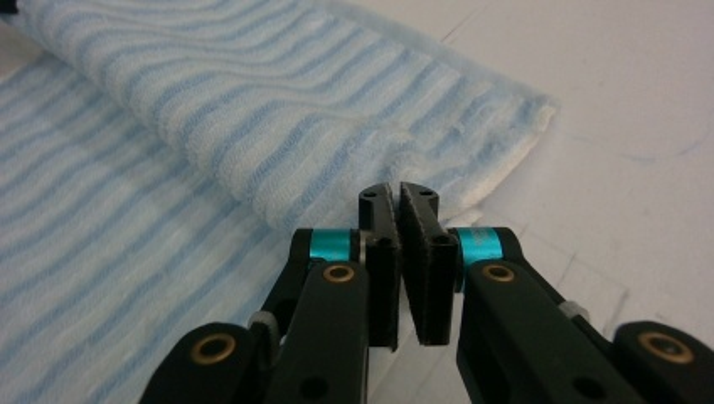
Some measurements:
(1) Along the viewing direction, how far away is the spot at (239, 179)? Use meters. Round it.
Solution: 0.14 m
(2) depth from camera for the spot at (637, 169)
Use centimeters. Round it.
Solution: 16 cm
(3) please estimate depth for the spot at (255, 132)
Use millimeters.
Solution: 146 mm
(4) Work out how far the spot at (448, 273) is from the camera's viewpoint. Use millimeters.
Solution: 78 mm
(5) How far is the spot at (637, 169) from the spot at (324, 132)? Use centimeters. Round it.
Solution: 14 cm
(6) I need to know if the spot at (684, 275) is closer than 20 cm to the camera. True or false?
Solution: True
